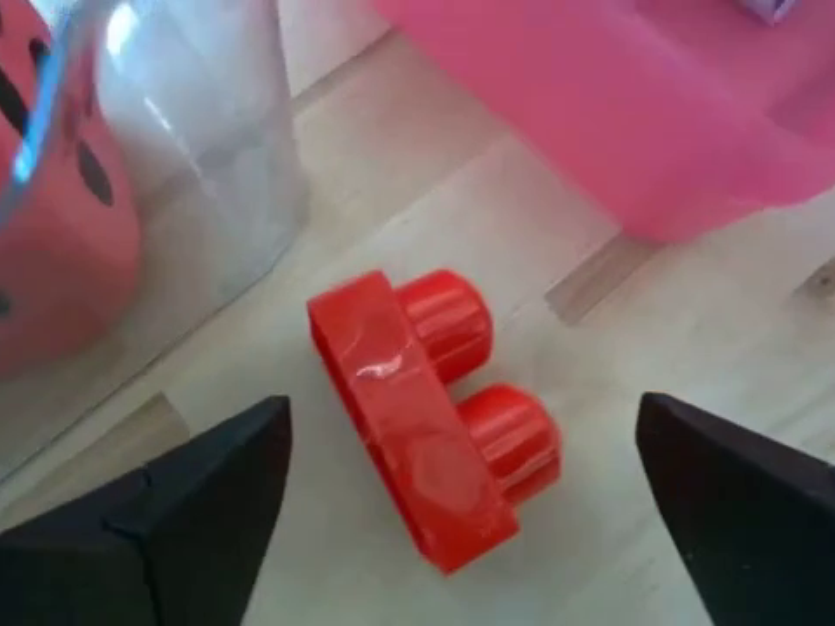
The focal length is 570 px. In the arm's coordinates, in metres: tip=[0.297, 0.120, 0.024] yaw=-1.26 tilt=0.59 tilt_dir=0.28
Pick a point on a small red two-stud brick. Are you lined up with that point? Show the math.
Small red two-stud brick: at (434, 414)
Spot straight below the gripper: (466, 418)
Gap right in the image ≈ -0.006 m
Gap up in the image ≈ 0.001 m
Image right, in the arm's axes = (cos(yaw), sin(yaw)) = (cos(-1.26), sin(-1.26)) = (0.306, -0.952)
Image up, in the arm's axes = (-sin(yaw), cos(yaw)) = (0.952, 0.306)
Move = gap right · image right + gap up · image up = -0.006 · (0.306, -0.952) + 0.001 · (0.952, 0.306) = (-0.001, 0.006) m
New position = tip + move = (0.297, 0.120) + (-0.001, 0.006) = (0.296, 0.126) m
Distance to move = √((-0.001)² + 0.006²) = 0.006 m
Lined up (within 0.02 m)? 0.006 < 0.02, so yes
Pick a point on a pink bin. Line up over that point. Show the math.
Pink bin: at (675, 105)
Spot straight below the gripper: (466, 418)
Gap right in the image ≈ 0.038 m
Gap up in the image ≈ 0.056 m
Image right, in the arm's axes = (cos(yaw), sin(yaw)) = (cos(-1.26), sin(-1.26)) = (0.306, -0.952)
Image up, in the arm's axes = (-sin(yaw), cos(yaw)) = (0.952, 0.306)
Move = gap right · image right + gap up · image up = 0.038 · (0.306, -0.952) + 0.056 · (0.952, 0.306) = (0.065, -0.019) m
New position = tip + move = (0.297, 0.120) + (0.065, -0.019) = (0.362, 0.101) m
Distance to move = √(0.065² + (-0.019)²) = 0.068 m
Already lined up (within 0.02 m)? 0.068 ≥ 0.02, so no
